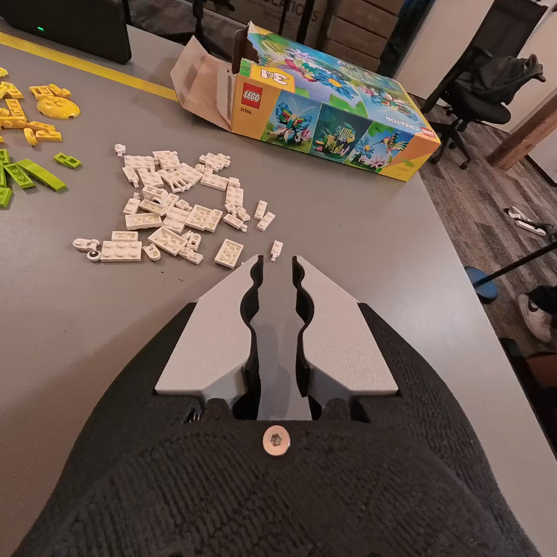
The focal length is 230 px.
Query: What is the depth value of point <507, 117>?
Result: around 1.94 m
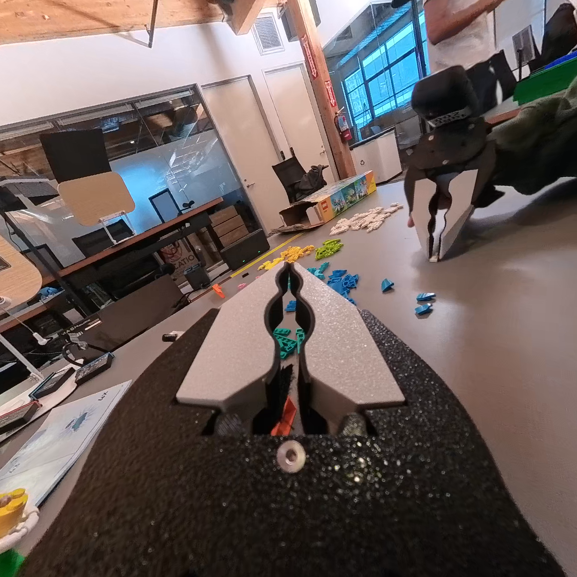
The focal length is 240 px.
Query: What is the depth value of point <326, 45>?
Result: around 4.23 m
